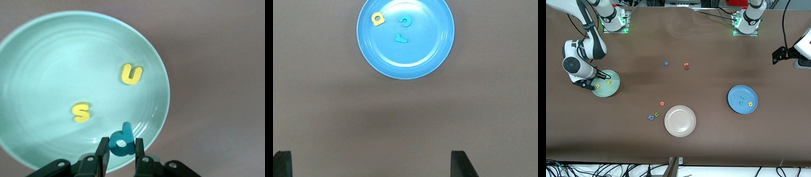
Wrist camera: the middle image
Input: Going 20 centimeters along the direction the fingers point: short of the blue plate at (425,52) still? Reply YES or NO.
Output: YES
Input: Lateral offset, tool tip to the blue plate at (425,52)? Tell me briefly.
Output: 8.6 centimeters right, more or less.
